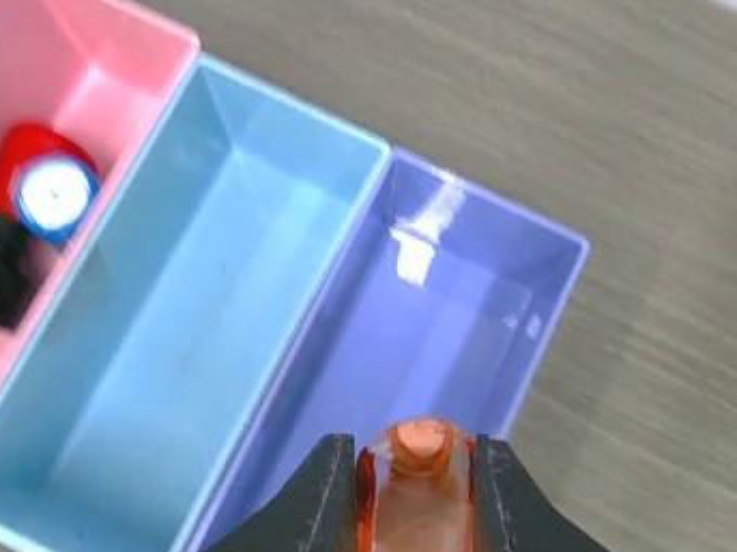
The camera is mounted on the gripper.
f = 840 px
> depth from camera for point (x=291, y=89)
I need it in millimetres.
373
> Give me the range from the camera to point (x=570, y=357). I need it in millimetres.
340
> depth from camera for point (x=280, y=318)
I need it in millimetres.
341
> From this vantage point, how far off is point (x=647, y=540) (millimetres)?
319
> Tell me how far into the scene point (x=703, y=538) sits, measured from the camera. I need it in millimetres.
319
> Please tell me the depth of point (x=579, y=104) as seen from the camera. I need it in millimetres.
370
